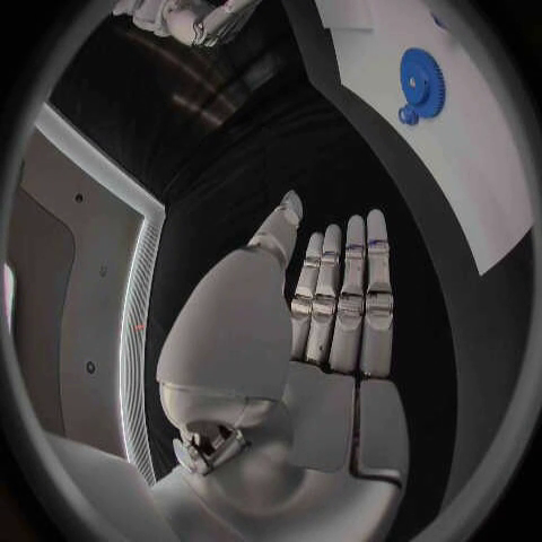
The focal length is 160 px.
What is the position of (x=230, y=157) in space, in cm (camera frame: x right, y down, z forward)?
(-33.9, -73.0, 107.8)

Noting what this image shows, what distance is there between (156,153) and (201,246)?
0.904 m

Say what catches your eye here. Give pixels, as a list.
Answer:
- blue gear [421,82]

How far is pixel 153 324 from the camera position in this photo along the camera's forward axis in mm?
1097

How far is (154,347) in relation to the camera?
1024 millimetres

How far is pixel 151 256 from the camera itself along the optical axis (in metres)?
1.267

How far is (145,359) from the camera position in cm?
104.0

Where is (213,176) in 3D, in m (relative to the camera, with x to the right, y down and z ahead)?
(-0.489, -0.625, 1.123)

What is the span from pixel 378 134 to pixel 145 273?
1.763m

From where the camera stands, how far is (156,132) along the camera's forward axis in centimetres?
84.0

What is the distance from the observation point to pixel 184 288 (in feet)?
3.197

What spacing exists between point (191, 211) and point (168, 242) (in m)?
0.354

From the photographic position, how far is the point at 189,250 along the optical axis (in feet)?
3.427

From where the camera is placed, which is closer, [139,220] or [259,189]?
[259,189]

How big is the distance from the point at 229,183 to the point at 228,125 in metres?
0.438

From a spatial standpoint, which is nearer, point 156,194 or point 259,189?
point 259,189

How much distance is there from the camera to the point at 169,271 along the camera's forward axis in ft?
3.665
